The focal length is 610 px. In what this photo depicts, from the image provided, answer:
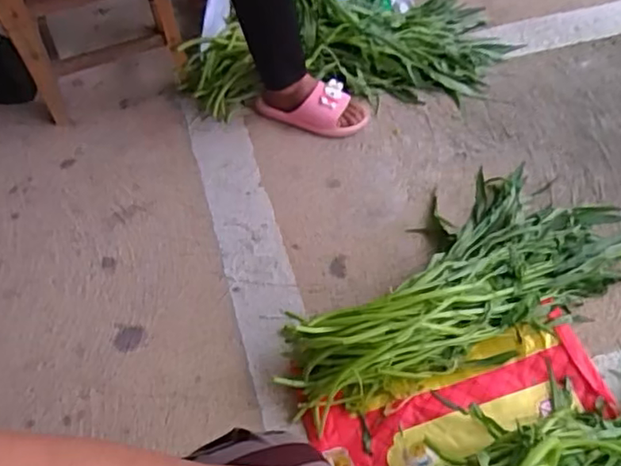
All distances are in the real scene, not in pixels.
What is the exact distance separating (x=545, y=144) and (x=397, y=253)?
1.277ft

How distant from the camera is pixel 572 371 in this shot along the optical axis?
878mm

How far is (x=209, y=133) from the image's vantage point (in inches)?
48.14

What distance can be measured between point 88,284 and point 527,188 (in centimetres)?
78.7

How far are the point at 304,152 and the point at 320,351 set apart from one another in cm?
45.4

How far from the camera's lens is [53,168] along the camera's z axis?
3.954ft

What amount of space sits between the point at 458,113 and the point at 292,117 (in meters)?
0.335

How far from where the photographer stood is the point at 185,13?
1534 mm

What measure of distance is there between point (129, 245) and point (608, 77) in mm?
1016

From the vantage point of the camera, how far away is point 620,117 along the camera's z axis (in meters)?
1.194

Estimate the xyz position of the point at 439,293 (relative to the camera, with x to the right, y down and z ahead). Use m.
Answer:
(0.182, 0.085, 0.841)

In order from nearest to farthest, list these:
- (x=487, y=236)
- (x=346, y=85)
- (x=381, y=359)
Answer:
(x=381, y=359) → (x=487, y=236) → (x=346, y=85)

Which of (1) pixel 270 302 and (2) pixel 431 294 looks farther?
(1) pixel 270 302

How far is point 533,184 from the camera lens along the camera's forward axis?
1.097 metres

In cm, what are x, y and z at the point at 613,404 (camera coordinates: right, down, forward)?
(43.2, 24.4, 83.0)

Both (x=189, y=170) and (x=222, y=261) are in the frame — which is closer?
(x=222, y=261)

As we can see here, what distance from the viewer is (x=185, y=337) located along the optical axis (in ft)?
3.191

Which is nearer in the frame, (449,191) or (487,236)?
(487,236)

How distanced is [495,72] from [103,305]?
2.951 feet

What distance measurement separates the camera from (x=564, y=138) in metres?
1.170

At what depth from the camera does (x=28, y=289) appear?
41.12 inches

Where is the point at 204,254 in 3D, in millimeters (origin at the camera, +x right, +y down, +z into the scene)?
(-183, 38, 1069)

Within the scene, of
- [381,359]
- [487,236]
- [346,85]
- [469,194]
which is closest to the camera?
[381,359]
